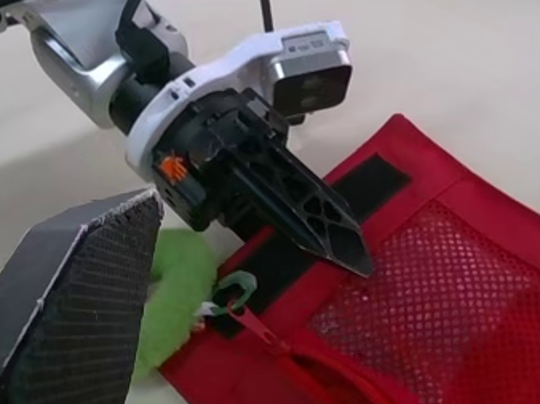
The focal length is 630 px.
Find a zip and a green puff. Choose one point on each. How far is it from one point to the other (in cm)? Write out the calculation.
Zip: at (275, 344), depth ≈ 26.3 cm
Green puff: at (182, 259), depth ≈ 28.3 cm
Offset across the image ≈ 5.4 cm
Depth offset = 28.3 - 26.3 = 2.0 cm
Straight-line distance = √(offset across the image² + depth offset²) = √(5.4² + 2.0²) = 5.8 cm
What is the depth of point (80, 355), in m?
0.071
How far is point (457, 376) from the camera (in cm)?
25.3
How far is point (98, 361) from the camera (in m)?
0.076
